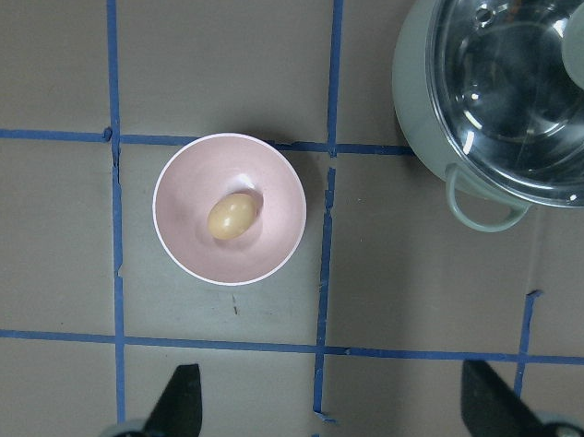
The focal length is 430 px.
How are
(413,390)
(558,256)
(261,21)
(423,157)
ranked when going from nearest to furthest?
(423,157)
(261,21)
(558,256)
(413,390)

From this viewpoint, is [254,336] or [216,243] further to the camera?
[254,336]

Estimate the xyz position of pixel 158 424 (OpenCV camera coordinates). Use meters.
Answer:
(-0.035, 0.054, 0.112)

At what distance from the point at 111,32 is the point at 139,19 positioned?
34 millimetres

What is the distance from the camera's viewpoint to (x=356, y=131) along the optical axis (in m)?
0.466

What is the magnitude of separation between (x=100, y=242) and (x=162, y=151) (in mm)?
130

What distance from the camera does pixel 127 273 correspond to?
0.499m

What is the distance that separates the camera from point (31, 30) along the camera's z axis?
0.458 m

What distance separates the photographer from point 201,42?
17.92 inches

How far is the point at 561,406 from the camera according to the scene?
1.675ft

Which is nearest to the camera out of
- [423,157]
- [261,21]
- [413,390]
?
[423,157]

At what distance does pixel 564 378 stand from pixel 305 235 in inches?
13.98

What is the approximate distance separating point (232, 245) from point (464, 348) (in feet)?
0.979

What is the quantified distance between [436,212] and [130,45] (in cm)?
38.0

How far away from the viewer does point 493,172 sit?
0.335 meters

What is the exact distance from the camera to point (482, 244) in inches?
18.97

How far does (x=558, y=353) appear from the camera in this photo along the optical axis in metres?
0.500

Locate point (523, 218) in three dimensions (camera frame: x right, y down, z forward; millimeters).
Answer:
(260, 1, 476)

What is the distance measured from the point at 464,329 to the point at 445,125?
10.98 inches

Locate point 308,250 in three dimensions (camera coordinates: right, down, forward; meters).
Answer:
(0.019, 0.037, 0.489)

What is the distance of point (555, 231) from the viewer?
477 mm

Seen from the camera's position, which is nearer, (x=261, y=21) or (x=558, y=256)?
(x=261, y=21)
